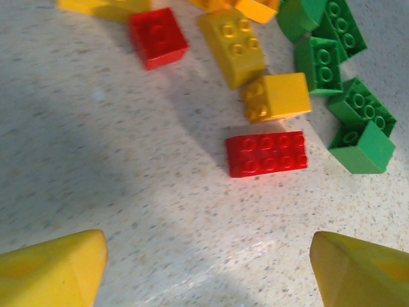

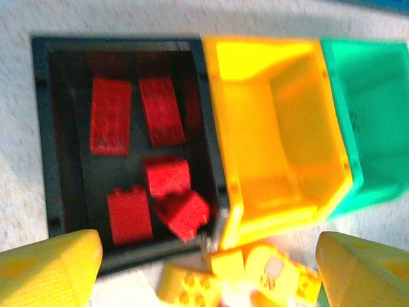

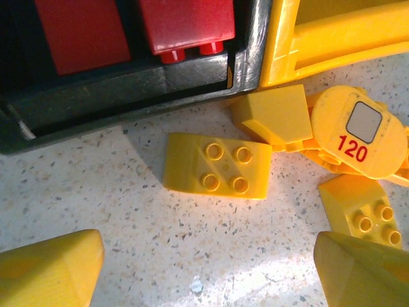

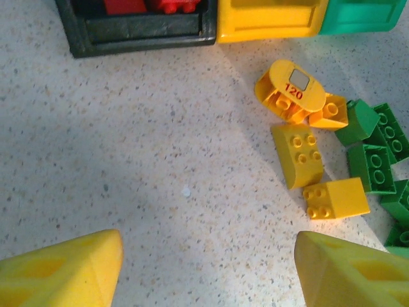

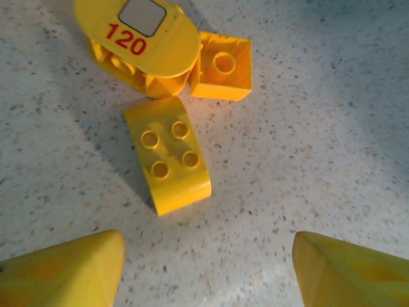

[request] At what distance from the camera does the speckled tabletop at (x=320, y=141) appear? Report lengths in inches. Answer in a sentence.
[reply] Its depth is about 6.9 inches.
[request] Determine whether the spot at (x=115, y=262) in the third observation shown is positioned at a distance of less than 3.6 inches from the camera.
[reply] No
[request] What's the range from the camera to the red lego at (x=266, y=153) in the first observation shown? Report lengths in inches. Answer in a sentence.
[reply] It's roughly 7.5 inches from the lens.
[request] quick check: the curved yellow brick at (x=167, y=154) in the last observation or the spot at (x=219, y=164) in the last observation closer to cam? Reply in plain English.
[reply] Going with the curved yellow brick at (x=167, y=154) in the last observation.
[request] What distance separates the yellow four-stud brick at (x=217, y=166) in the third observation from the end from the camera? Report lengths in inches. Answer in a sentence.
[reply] It's about 5.2 inches away.
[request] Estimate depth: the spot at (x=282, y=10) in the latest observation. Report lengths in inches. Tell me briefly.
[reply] Approximately 7.1 inches.
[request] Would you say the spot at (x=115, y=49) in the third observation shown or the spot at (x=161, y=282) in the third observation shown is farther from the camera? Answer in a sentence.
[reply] The spot at (x=161, y=282) in the third observation shown is the farther one.
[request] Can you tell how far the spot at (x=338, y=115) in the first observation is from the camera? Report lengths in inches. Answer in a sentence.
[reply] I'd estimate 9.4 inches.
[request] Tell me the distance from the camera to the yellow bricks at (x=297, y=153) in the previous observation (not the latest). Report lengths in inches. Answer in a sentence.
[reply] That's 8.9 inches.
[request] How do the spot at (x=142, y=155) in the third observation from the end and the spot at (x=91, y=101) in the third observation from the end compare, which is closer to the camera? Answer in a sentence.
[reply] The spot at (x=91, y=101) in the third observation from the end is nearer the lens.
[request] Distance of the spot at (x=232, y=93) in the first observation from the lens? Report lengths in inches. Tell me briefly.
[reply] Roughly 8.2 inches.
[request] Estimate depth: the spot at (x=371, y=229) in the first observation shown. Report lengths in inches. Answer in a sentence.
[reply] The spot at (x=371, y=229) in the first observation shown sits about 9.8 inches away.
